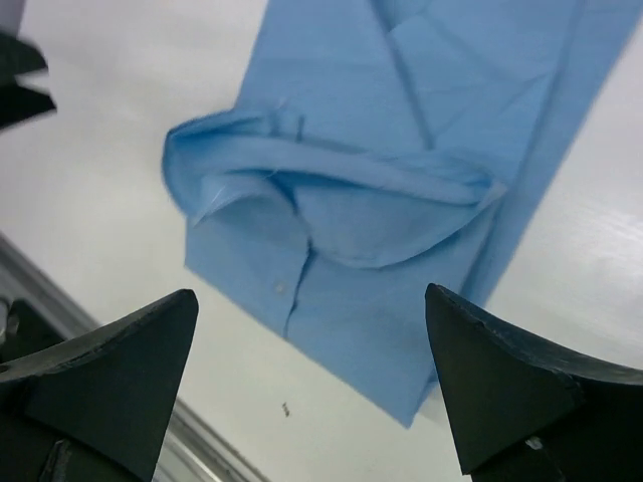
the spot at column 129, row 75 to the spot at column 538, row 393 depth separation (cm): 35.6
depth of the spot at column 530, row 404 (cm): 7.4
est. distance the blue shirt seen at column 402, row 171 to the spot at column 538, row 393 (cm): 21.8
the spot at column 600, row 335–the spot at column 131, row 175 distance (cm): 44.4
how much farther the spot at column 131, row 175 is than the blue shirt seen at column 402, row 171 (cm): 15.5
